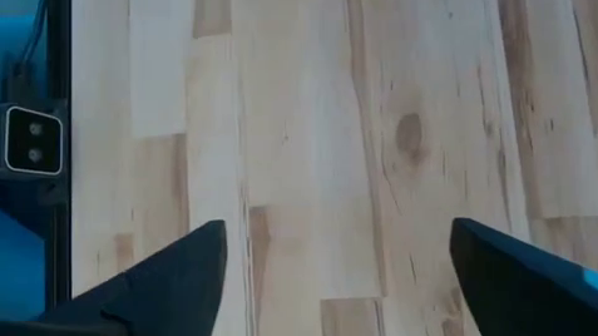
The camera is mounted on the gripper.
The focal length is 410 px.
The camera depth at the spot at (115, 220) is 0.296 m.
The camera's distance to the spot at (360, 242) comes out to 0.262 m.
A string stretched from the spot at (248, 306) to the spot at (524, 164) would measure 0.198 m.
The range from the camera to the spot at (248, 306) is 0.272 m.
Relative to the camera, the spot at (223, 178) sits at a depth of 0.284 m.
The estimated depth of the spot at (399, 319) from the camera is 0.253 m.
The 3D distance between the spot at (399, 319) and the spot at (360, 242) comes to 0.053 m.
